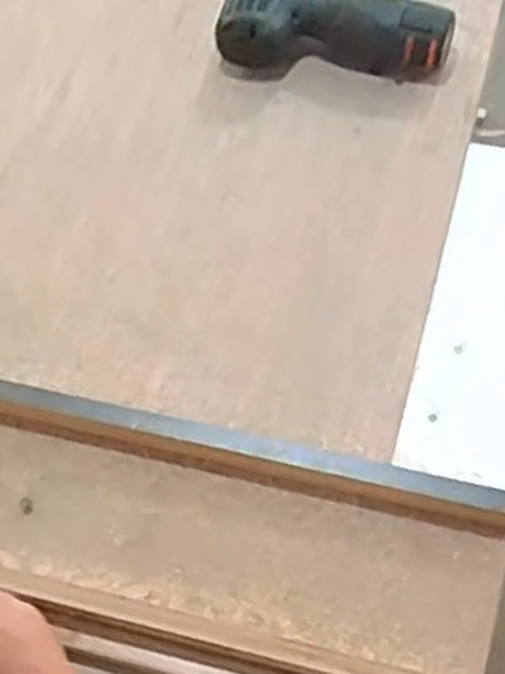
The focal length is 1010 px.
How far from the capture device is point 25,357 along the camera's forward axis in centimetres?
73.6

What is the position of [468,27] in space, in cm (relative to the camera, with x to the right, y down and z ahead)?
(18.2, -25.7, 87.8)

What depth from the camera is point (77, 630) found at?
60.7 centimetres

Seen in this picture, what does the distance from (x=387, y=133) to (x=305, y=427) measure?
0.268 meters

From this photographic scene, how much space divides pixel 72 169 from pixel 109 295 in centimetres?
14.0

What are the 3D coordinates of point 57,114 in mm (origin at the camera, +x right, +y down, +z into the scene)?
(-164, -185, 884)

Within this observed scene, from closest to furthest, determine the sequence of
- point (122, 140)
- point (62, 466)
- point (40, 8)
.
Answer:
point (62, 466) < point (122, 140) < point (40, 8)

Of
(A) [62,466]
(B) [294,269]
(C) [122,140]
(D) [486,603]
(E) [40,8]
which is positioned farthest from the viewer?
(E) [40,8]

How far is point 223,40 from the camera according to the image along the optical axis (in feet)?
2.805

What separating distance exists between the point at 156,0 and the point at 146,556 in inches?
21.10

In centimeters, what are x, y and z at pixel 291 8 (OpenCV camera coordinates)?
(3.1, -25.8, 83.4)

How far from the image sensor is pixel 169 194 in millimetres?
815

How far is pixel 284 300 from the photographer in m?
0.747

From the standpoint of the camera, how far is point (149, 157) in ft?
2.761

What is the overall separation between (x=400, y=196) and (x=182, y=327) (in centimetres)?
19.3

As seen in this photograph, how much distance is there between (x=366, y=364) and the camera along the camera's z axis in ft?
2.359

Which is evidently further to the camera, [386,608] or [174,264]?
[174,264]

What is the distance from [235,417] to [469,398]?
0.535 ft

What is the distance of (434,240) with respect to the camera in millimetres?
748

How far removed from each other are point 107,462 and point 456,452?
0.773ft

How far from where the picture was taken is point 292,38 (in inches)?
33.69

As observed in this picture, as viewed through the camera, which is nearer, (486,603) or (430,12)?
(486,603)

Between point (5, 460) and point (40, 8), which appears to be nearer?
point (5, 460)
